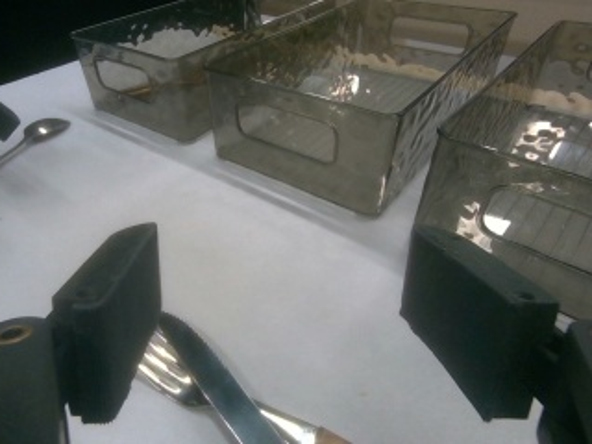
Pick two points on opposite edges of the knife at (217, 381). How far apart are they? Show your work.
Physical size ≈ 1.3 cm
Edges: (204, 392), (228, 374)
Size in the image = √((228 - 204)² + (392 - 374)²) = 30 px
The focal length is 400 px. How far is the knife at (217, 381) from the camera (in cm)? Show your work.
Depth = focal length · physical size / size in the image = 400 · 1.3 / 30 = 17.3 cm
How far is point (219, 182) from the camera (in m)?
0.316
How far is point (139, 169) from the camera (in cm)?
33.8
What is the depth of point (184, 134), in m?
0.359
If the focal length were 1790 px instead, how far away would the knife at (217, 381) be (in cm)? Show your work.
Depth = focal length · physical size / size in the image = 1790 · 1.3 / 30 = 77.6 cm
